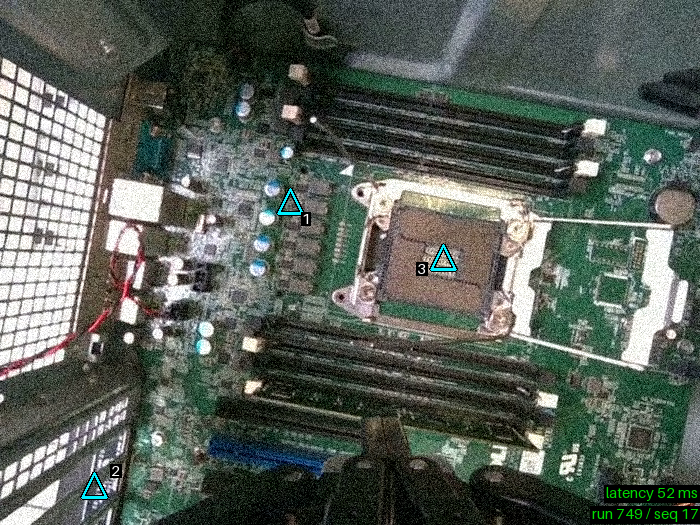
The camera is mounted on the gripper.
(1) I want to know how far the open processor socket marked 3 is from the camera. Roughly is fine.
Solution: 228 mm
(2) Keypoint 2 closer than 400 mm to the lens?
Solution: Yes
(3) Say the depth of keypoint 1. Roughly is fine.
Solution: 229 mm
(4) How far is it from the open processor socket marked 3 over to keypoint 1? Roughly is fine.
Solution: 86 mm
